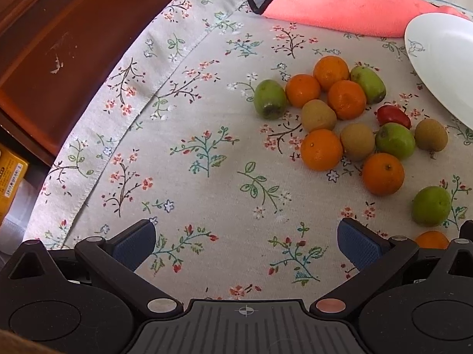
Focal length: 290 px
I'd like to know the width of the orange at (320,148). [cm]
3.1

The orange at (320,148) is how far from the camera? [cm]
20.3

